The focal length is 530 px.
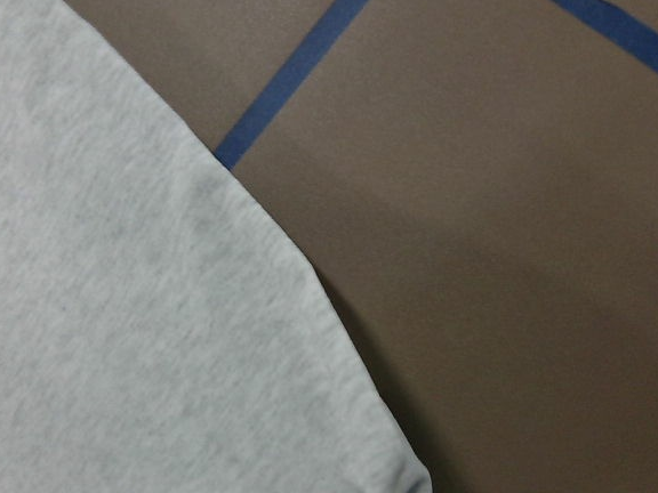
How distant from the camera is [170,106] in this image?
0.665 feet

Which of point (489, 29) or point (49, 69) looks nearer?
point (489, 29)

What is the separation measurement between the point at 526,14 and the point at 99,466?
0.711ft

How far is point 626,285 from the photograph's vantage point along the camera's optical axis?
0.16m

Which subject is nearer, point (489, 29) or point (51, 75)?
point (489, 29)

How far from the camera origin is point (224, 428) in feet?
0.60

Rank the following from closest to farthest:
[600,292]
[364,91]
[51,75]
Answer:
1. [600,292]
2. [364,91]
3. [51,75]

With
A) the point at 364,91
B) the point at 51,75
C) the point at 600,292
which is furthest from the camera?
the point at 51,75

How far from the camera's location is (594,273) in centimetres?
16.2

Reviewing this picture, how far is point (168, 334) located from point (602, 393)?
144mm

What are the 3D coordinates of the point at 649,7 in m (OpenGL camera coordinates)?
(0.101, 0.075, -0.165)

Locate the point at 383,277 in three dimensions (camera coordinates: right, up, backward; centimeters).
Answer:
(1.8, -1.1, -17.8)

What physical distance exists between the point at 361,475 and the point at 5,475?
140mm

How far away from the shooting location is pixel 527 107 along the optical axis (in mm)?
171

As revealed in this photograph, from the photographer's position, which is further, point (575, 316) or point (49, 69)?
point (49, 69)

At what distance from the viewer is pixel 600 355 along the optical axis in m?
0.16

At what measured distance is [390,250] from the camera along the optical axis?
178mm

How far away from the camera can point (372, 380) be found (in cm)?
17.5

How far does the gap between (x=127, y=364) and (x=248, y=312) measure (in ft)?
0.17

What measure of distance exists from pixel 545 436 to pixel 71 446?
0.546 feet

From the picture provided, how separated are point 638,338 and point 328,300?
9.6 centimetres

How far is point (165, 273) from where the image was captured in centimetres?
19.0

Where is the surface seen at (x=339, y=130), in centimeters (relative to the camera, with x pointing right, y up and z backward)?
(0.4, 4.1, -18.5)
